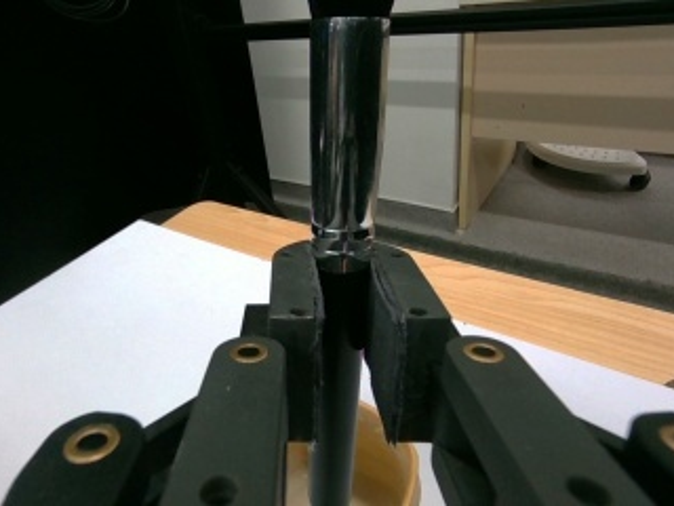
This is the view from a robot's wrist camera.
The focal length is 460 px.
Measured from the camera, the brush near (350, 127) is 3.3 inches away.
Measured from the camera, the spot at pixel (620, 76) is 45.3 inches away.
The scene depth at the spot at pixel (224, 363) is 2.6 inches.
